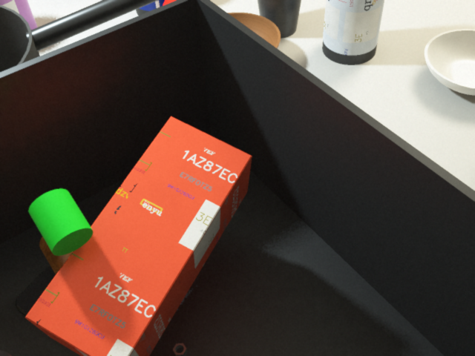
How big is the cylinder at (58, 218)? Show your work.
True span ≈ 4.4 cm
Edges: (44, 193), (77, 249)
Span in the image = √((77 − 44)² + (249 − 193)²) = 65 px
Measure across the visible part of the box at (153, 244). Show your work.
True span ≈ 18.1 cm
Edges: (75, 352), (226, 144)
Span in the image = √((226 − 75)² + (352 − 144)²) = 257 px
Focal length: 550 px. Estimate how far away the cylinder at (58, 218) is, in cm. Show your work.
Distance from the camera = focal length × true span / span in the image = 550 × 4.4 / 65 = 37.2 cm
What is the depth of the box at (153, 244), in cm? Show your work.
Distance from the camera = focal length × true span / span in the image = 550 × 18.1 / 257 = 38.7 cm
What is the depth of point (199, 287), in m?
0.484
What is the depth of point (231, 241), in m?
0.516
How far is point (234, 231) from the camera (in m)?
0.523
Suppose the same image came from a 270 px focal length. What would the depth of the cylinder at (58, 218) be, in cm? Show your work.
Distance from the camera = focal length × true span / span in the image = 270 × 4.4 / 65 = 18.3 cm
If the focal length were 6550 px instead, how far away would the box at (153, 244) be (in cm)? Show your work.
Distance from the camera = focal length × true span / span in the image = 6550 × 18.1 / 257 = 461.3 cm
